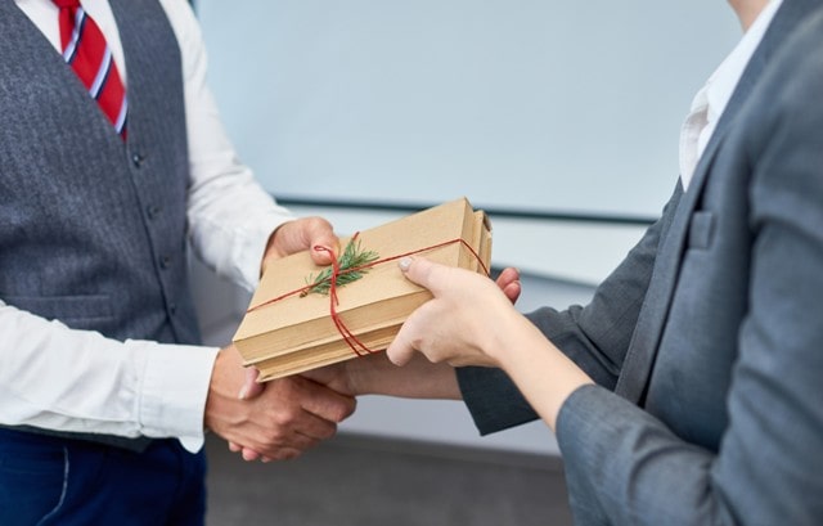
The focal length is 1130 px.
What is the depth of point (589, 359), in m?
0.959
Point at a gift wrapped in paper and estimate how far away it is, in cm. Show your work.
Pixel: (355, 291)
Edge pixels: (242, 355), (486, 219)
Size in the image = √((486 − 242)² + (355 − 219)²) = 279 px
Actual size ≈ 22.0 cm
Depth = focal length × actual size ÷ size in the image = 1130 × 22.0 ÷ 279 = 89.1 cm
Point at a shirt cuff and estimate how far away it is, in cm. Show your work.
Pixel: (176, 392)
Edge pixels: (171, 436), (181, 345)
Size in the image = √((181 − 171)² + (436 − 345)²) = 92 px
Actual size ≈ 8.0 cm
Depth = focal length × actual size ÷ size in the image = 1130 × 8.0 ÷ 92 = 98.3 cm
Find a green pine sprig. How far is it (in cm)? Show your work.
Pixel: (345, 266)
Edge pixels: (301, 296), (373, 251)
Size in the image = √((373 − 301)² + (296 − 251)²) = 85 px
Actual size ≈ 6.9 cm
Depth = focal length × actual size ÷ size in the image = 1130 × 6.9 ÷ 85 = 91.7 cm
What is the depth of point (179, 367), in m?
0.996
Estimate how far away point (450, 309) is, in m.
0.814
